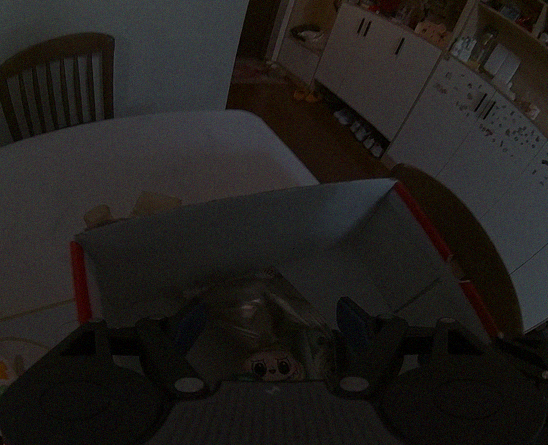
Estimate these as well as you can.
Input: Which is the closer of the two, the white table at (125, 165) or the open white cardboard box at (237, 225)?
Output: The open white cardboard box.
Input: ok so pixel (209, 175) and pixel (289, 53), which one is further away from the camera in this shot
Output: Pixel (289, 53).
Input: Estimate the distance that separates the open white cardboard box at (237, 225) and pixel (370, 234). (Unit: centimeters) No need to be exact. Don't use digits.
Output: Seventeen centimetres.
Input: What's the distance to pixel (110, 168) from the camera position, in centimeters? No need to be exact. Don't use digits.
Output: Thirty-two centimetres.
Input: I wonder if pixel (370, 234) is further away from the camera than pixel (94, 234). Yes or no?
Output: Yes.
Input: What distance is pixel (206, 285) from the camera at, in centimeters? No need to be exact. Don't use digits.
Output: Twenty-five centimetres.
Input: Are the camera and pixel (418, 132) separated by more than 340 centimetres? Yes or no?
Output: No.
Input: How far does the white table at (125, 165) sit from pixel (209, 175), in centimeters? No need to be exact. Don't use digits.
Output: Eleven centimetres.
